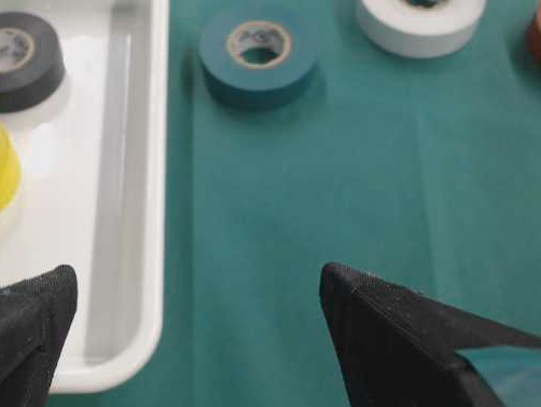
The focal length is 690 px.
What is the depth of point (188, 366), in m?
0.33
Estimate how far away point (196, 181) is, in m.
0.39
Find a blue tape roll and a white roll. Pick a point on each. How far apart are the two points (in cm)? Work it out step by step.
Blue tape roll: at (257, 45), depth ≈ 42.5 cm
White roll: at (410, 29), depth ≈ 40.5 cm
Offset in the image plane ≈ 8.9 cm
Depth offset = 42.5 − 40.5 = 2.0 cm
Distance = √(offset in the image plane² + depth offset²) = √(8.9² + 2.0²) = 9.1 cm
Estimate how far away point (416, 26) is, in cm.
40.6
